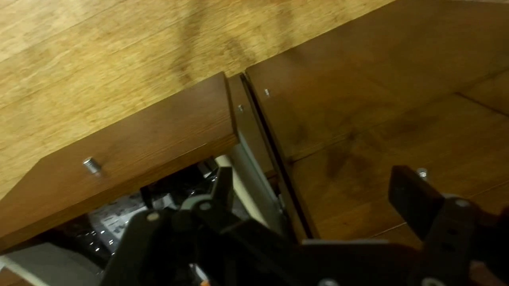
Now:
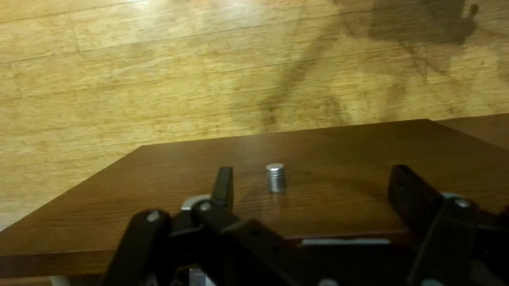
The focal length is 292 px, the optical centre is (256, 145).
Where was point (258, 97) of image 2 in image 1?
[166, 62]
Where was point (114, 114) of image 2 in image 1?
[44, 120]
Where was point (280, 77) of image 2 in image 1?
[178, 37]
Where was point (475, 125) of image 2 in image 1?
[352, 29]
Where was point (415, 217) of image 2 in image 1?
on the gripper
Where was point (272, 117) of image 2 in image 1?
[187, 75]
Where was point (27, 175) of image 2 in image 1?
out of view
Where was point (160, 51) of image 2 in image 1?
[55, 49]
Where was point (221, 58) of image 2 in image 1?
[116, 37]
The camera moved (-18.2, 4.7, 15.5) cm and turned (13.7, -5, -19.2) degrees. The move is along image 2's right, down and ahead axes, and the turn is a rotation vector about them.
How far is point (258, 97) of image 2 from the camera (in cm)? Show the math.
Match in image 1: (166, 62)
Lens distortion: small
Corrected for the turn = (166, 62) rotated by (-13.7, 5, 19.2) degrees = (215, 115)
Shift in x = 215 - 258 = -43 px
Pixels from centre = 215 - 256 = -41 px
Depth = (focal length * move right - pixels from centre * move ahead) / shift = (292 * (-18.2) - (-41) * 15.5) / (-43) = (-5314.4 - (-635.5)) / (-43) = -4678.9 / (-43) = 108.8 cm
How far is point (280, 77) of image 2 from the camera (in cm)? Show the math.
Match in image 1: (178, 37)
Lens distortion: small
Corrected for the turn = (178, 37) rotated by (-13.7, 5, 19.2) degrees = (234, 97)
Shift in x = 234 - 280 = -46 px
Pixels from centre = 234 - 256 = -22 px
Depth = (focal length * move right - pixels from centre * move ahead) / shift = (292 * (-18.2) - (-22) * 15.5) / (-46) = (-5314.4 - (-341)) / (-46) = -4973.4 / (-46) = 108.1 cm
